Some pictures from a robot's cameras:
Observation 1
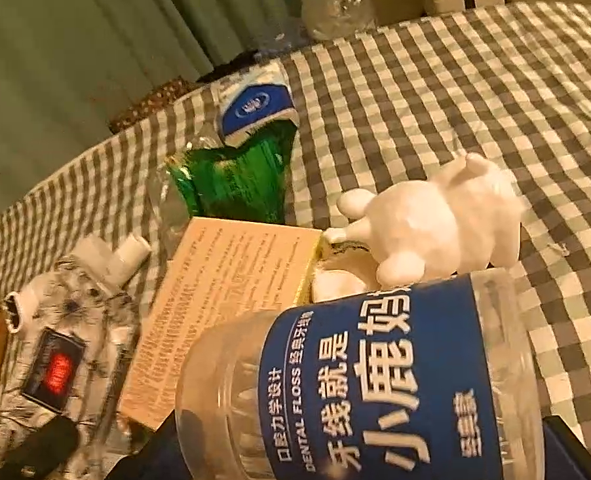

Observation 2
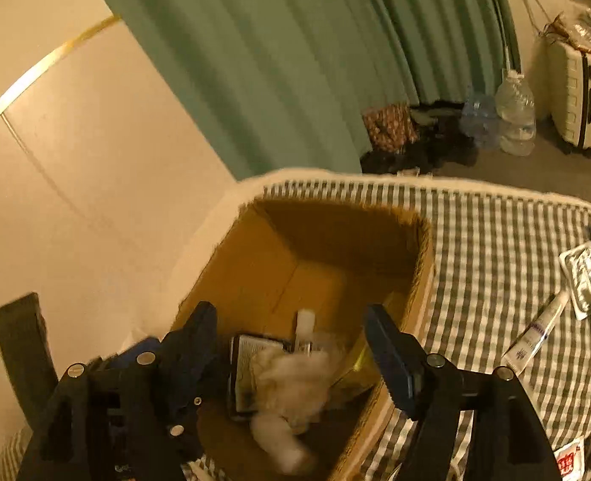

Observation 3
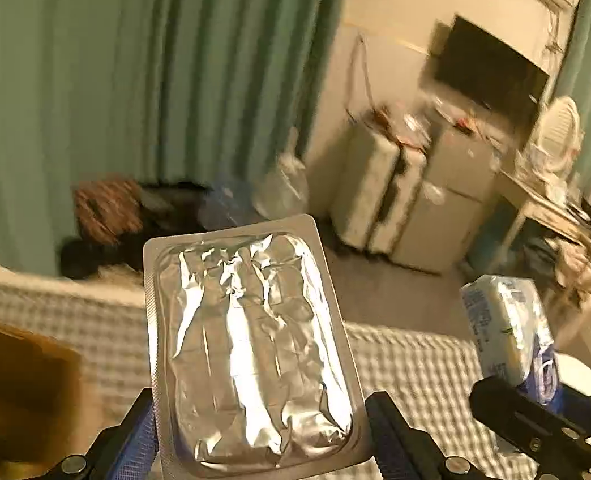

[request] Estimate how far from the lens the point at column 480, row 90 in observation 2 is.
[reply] Roughly 1.265 meters.
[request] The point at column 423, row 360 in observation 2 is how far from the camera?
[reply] Close to 0.075 meters.
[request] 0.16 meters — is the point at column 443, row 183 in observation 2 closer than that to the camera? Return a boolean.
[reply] false
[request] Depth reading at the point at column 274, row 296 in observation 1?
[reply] Roughly 0.161 meters.
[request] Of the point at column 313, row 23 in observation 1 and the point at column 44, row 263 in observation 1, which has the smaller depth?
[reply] Closer: the point at column 44, row 263 in observation 1
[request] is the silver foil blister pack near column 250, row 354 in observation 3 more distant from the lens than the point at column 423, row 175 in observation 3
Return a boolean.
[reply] false
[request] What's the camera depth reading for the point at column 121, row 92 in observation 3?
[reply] Roughly 1.402 meters from the viewpoint.
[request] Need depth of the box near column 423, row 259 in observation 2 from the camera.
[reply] I'd say 0.185 meters.
